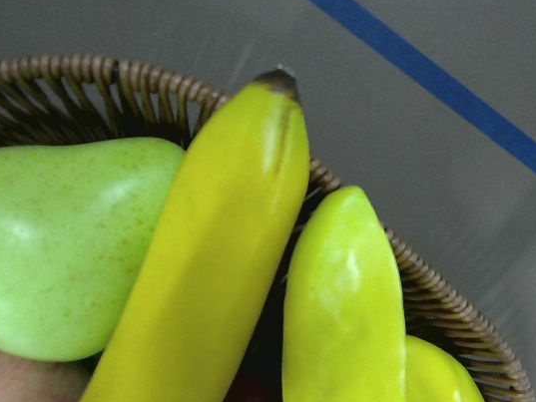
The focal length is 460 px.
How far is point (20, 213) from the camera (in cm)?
13.1
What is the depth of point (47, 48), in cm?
18.1
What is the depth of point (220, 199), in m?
0.12
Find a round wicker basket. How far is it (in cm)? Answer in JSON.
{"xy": [78, 98], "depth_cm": 15.5}
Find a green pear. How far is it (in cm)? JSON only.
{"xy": [67, 213], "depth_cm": 13.6}
